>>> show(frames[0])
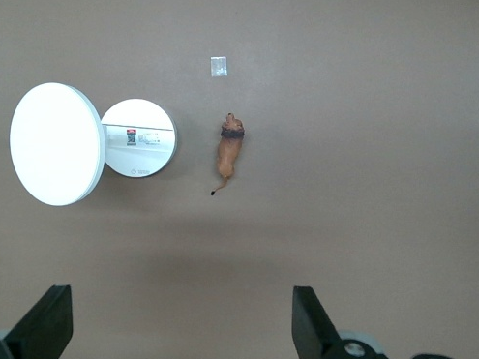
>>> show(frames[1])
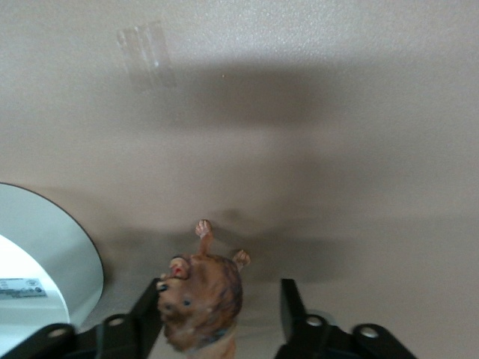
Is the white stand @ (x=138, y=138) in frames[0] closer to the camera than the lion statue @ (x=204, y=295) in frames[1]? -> no
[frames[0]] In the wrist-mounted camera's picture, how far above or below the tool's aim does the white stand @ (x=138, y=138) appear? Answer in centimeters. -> 5.0 up
